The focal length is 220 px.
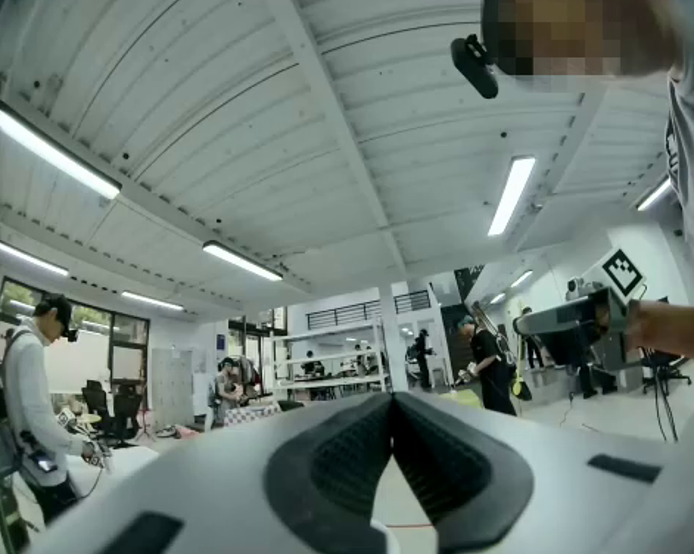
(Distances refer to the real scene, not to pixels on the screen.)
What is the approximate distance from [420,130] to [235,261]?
86.60 inches

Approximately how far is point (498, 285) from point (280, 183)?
485.1 cm

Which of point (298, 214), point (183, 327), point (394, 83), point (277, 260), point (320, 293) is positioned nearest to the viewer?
point (394, 83)

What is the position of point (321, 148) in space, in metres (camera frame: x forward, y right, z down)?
(1.603, -0.217, -0.993)

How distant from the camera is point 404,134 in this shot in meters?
1.490

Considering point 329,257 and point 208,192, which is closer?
point 208,192

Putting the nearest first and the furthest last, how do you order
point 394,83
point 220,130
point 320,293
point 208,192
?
point 394,83
point 220,130
point 208,192
point 320,293

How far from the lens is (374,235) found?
2.833 m

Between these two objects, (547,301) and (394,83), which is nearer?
(394,83)

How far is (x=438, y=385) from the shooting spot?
4683 mm

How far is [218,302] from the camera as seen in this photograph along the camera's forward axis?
4282 millimetres

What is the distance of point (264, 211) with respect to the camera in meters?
2.223

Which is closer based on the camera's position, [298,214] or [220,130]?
[220,130]

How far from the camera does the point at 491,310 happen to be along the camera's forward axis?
180.82 inches

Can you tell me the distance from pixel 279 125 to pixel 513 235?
3485 mm

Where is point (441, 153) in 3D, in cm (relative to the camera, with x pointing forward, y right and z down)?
(164.4, 76.9, -106.9)

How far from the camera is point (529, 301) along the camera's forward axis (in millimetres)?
4122

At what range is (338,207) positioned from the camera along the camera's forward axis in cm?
227.3

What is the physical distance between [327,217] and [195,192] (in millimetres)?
1327

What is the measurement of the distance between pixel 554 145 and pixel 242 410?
4.617m

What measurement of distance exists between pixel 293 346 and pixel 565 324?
4.115 meters

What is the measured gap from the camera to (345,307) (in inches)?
207.53

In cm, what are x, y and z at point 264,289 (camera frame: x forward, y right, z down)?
(428.8, -160.7, 23.5)
